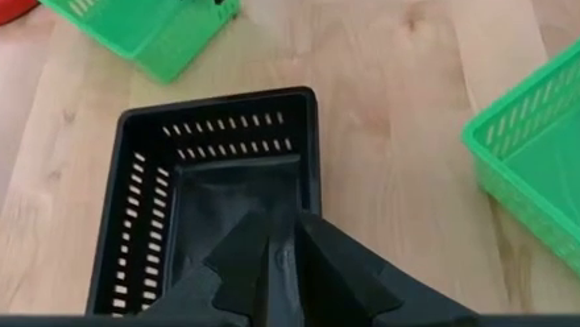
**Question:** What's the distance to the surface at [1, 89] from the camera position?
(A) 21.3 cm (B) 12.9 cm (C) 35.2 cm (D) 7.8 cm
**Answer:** (C)

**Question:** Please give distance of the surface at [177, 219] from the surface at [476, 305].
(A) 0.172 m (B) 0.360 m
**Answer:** (A)

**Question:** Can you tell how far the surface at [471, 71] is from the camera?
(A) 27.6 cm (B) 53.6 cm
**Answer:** (A)

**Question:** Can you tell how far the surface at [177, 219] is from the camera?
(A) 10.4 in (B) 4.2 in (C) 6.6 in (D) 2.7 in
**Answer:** (A)

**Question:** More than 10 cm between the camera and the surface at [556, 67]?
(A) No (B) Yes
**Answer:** (B)

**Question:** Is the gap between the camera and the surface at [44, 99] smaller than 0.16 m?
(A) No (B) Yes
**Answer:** (A)

